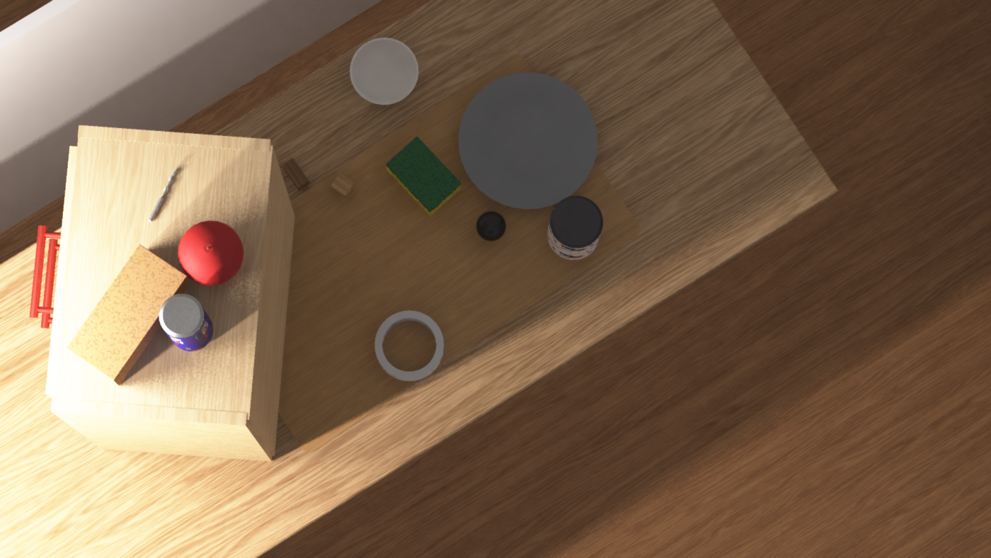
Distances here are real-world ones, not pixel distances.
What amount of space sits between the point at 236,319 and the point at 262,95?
139.8cm

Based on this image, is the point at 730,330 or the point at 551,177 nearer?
the point at 551,177

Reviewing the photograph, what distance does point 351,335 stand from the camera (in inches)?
152.64

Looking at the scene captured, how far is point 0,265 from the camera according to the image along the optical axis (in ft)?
12.755

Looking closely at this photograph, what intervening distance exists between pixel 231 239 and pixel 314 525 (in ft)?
4.476

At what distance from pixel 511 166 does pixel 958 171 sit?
1.122 meters

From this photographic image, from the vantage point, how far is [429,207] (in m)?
3.870

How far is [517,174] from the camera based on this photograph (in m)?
3.913

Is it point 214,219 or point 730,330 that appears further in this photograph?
point 730,330

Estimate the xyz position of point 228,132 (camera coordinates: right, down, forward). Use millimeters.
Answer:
(-383, -209, 3922)

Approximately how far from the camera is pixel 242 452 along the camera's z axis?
12.242 feet

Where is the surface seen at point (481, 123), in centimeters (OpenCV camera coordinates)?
(-2.0, -22.2, 391.7)

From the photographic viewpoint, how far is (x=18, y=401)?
385.8 cm

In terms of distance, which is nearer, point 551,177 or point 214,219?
point 214,219

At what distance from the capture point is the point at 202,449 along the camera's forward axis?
3.732 m

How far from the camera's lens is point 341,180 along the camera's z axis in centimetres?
389.6

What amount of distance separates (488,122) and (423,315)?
29.6 cm
